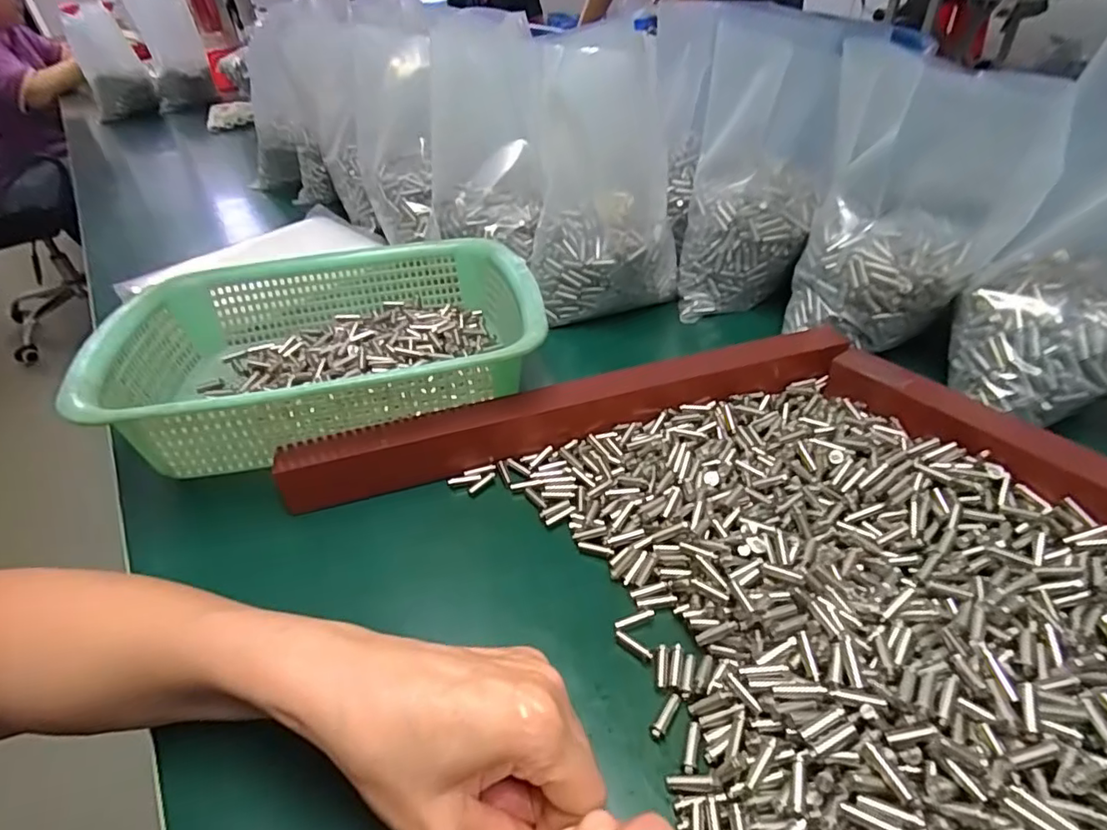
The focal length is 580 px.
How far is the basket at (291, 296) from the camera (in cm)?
44.7
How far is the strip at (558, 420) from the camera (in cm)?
39.6
